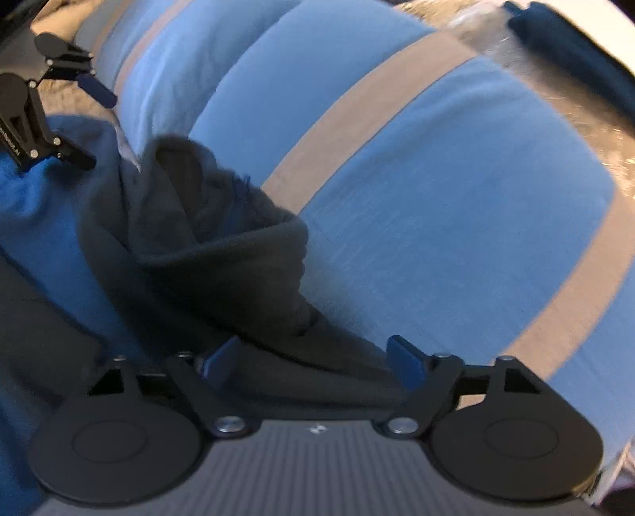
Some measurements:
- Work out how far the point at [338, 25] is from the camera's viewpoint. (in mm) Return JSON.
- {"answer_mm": 208}
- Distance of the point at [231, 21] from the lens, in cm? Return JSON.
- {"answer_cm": 27.1}
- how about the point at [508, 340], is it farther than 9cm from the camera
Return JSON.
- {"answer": true}
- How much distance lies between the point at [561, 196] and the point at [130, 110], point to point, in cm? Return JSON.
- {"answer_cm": 50.4}
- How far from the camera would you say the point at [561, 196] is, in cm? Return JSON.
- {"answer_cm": 13.9}
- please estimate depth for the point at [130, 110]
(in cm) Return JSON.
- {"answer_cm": 32.3}
